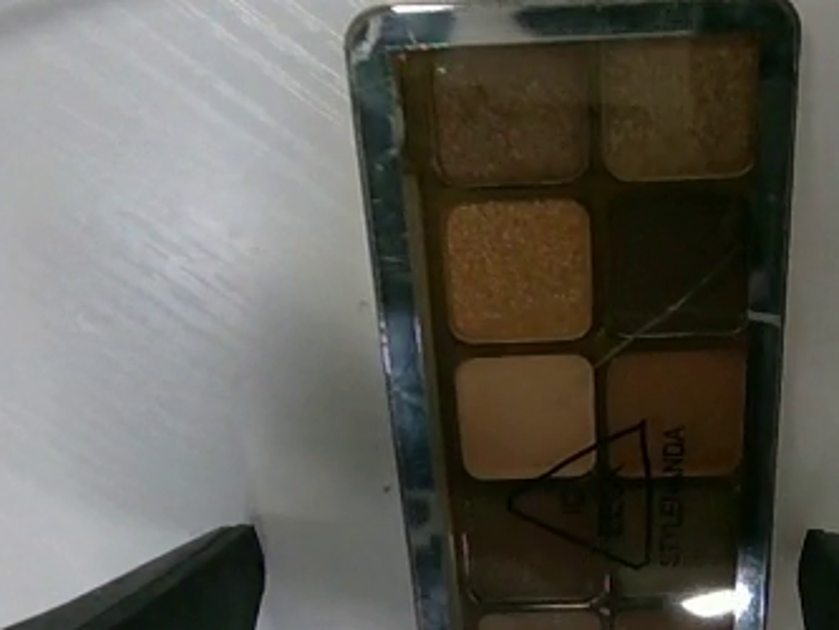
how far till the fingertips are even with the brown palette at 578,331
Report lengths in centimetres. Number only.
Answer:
1.3
